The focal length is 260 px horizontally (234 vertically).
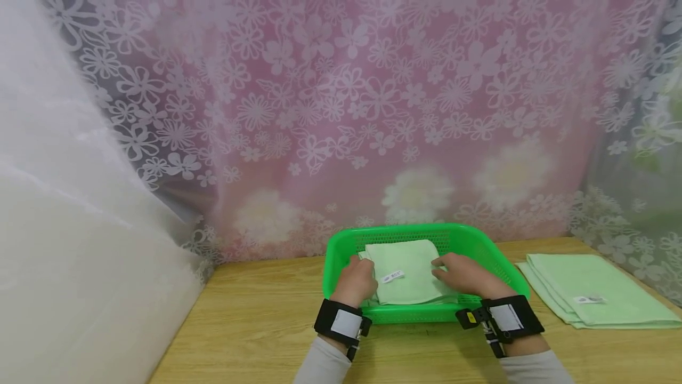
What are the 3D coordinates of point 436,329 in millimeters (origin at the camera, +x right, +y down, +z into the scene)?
(196, 298, 502)

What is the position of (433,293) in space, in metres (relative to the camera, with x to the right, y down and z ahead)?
(0.189, 0.218, 0.497)

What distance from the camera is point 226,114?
18.03 inches

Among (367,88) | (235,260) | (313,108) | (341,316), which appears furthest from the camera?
(235,260)

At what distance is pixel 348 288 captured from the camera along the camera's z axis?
40.8 cm

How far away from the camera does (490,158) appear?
57.0cm

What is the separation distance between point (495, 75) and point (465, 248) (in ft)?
1.37

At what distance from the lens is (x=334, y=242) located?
2.059ft

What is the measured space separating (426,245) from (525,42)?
47.4 centimetres

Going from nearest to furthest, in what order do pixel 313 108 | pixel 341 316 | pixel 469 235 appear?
pixel 341 316 → pixel 313 108 → pixel 469 235

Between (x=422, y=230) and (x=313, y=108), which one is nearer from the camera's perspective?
(x=313, y=108)

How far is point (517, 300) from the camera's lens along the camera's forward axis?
0.35 meters

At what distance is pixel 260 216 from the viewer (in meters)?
0.65

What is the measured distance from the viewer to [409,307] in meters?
0.48

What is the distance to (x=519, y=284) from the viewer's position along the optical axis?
0.47 m

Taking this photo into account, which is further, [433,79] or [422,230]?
[422,230]

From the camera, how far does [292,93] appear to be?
19.08 inches

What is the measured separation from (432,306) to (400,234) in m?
0.22

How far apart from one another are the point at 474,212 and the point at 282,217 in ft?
1.61

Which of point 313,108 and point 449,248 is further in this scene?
point 449,248

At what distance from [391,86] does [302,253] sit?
1.711ft

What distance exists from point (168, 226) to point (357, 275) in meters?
0.40

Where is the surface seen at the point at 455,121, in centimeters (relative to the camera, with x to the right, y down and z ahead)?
(24.6, -16.0, 52.8)
